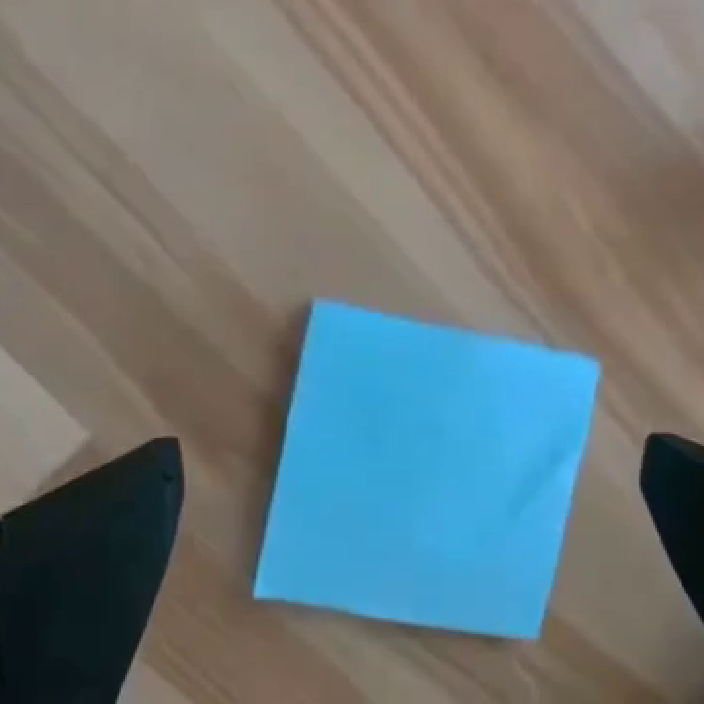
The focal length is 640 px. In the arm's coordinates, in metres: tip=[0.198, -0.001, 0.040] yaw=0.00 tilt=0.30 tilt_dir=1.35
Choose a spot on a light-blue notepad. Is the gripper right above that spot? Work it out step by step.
Light-blue notepad: pixel (429, 470)
Spot straight below the gripper: (388, 414)
Offset right in the picture ≈ 0.011 m
Offset up in the picture ≈ -0.015 m
Picture right, in the arm's axes = (cos(yaw), sin(yaw)) = (cos(0.00), sin(0.00)) = (1.000, 0.000)
Picture up, in the arm's axes = (-sin(yaw), cos(yaw)) = (0.000, 1.000)
Move = offset right × picture right + offset up × picture up = 0.011 × (1.000, 0.000) + (-0.015) × (0.000, 1.000) = (0.011, -0.015) m
Target = tip + move = (0.198, -0.001) + (0.011, -0.015) = (0.209, -0.016) m
Distance to move = √(0.011² + (-0.015)²) = 0.019 m
Lined up (within 0.02 m)? 0.019 < 0.02, so yes
